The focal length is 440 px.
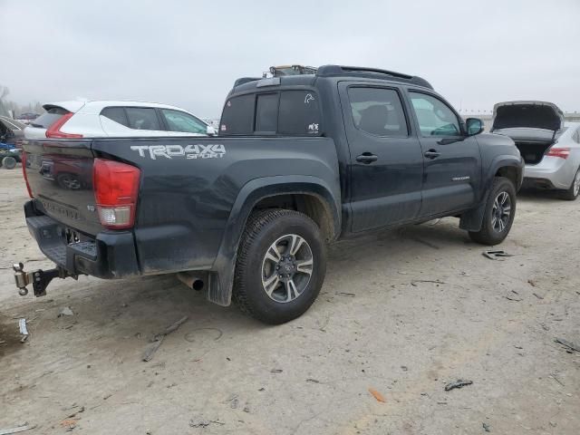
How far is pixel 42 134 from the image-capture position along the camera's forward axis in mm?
8148

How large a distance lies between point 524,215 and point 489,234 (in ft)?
8.52

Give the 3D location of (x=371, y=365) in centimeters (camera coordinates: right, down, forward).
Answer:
(53, 96, 288)

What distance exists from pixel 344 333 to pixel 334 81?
210cm

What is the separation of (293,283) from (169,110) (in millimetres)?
5879

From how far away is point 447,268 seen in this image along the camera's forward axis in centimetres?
474

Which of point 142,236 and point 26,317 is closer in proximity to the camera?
point 142,236

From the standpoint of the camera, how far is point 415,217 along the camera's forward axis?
14.8ft

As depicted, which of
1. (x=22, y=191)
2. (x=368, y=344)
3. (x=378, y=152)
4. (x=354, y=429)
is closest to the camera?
(x=354, y=429)

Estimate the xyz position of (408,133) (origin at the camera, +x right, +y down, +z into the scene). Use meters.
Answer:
(1.16, -0.82, 4.33)

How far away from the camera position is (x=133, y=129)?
766cm

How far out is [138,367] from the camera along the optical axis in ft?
9.48

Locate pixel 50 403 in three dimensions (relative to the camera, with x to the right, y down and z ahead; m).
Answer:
(-1.37, 1.07, 2.54)

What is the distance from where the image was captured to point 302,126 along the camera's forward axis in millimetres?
3887

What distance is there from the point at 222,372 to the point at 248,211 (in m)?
1.08

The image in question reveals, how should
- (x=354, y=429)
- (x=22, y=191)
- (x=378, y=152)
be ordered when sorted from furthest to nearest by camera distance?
(x=22, y=191), (x=378, y=152), (x=354, y=429)

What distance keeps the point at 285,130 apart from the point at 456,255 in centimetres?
262

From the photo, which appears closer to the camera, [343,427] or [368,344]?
[343,427]

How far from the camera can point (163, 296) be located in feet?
13.1

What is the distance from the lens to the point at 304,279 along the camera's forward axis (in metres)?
3.54

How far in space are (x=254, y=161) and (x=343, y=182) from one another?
94 centimetres

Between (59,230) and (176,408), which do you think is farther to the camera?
(59,230)

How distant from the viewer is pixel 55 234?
11.0ft
